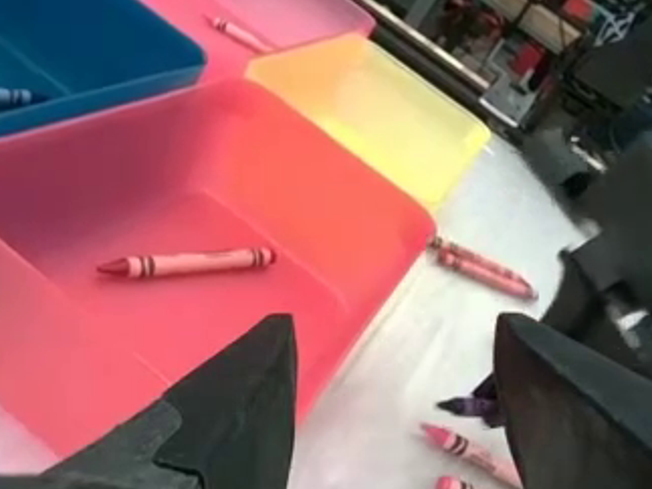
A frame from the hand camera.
Measured from the camera, the closer of the spot at (638, 439) and the spot at (499, 451) is the spot at (638, 439).
The red crayon at (186, 263) lies at a distance from the spot at (638, 439) of about 26 centimetres.
A string stretched from the spot at (546, 180) to the spot at (271, 192) would measure 46 centimetres.
From the spot at (499, 451) to the spot at (348, 168) it is 16 centimetres.
The camera is separated from the red crayon at (186, 263) by 30 centimetres.
From where the picture was taken, the spot at (348, 168) is about 33 centimetres away.
The spot at (338, 57) sits 48 centimetres from the camera.
The distance between the lens and the spot at (271, 192) is 35 centimetres.
